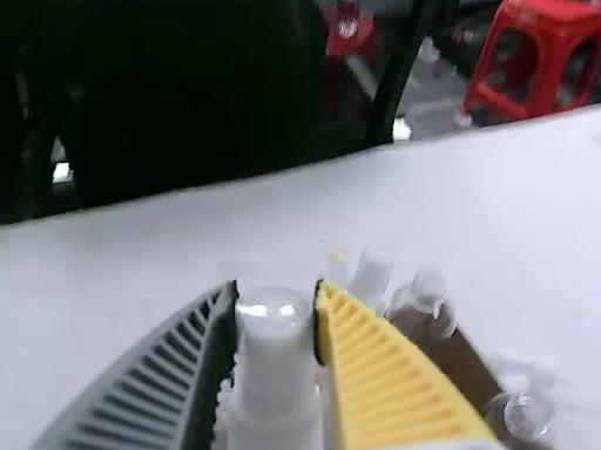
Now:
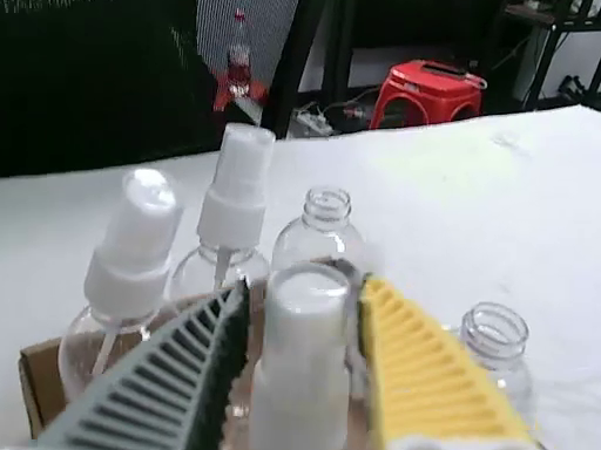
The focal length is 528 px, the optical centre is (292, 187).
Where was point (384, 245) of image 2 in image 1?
[475, 255]
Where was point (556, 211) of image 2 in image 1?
out of view
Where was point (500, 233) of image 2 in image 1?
[583, 249]
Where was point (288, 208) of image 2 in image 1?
[394, 211]
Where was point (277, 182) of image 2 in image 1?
[386, 183]
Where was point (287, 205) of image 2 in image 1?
[393, 209]
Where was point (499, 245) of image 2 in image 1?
[580, 262]
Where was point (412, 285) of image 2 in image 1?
[495, 297]
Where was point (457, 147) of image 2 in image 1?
[558, 147]
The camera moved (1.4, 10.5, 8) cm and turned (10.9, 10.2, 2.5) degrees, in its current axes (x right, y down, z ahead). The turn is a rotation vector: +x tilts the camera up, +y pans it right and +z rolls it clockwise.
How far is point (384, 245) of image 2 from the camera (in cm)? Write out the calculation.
Same point in image 1: (475, 255)
Lens distortion: small
Without the rotation = (475, 255) rotated by (-10.9, -10.2, -2.5) degrees = (385, 349)
Shift in y = 349 - 245 = 104 px
Pixels from centre = 349 - 187 = 162 px
Depth = (focal length * move down - pixels from centre * move ahead) / shift = (528 * 10.5 - 162 * 8) / 104 = (5544 - 1296) / 104 = 4248 / 104 = 40.8 cm
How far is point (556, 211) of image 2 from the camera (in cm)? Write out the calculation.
Same point in image 1: out of view, so can't triangulate
Estimated depth ≈ 45.7 cm
